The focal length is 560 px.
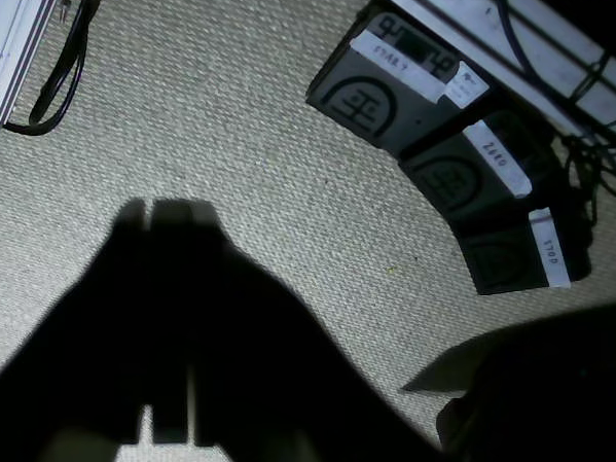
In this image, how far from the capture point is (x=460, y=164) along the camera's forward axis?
22.25 inches

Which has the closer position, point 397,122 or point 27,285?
point 397,122

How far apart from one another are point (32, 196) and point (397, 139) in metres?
0.426

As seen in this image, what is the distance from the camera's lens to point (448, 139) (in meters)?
0.550

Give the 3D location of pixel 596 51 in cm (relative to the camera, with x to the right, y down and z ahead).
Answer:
(19.7, -12.5, 46.4)

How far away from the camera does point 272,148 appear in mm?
611

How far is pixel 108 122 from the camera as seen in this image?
1.946ft

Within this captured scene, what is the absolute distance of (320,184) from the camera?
637 millimetres

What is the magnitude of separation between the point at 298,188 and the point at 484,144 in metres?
0.190

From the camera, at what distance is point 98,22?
1.747ft

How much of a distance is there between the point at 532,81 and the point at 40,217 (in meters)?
0.540

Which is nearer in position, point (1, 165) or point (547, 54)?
point (547, 54)

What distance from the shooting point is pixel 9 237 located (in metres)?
0.686

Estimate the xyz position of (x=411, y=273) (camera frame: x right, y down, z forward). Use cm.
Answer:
(11.7, 5.2, 70.8)

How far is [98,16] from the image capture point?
529 millimetres

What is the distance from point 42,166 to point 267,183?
26.6cm

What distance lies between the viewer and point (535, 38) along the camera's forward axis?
458 millimetres

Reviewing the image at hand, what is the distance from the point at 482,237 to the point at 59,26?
0.466 m

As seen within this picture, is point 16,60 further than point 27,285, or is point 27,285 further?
point 27,285

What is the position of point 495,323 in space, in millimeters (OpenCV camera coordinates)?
(221, 115, 750)

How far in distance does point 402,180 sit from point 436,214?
0.191 feet
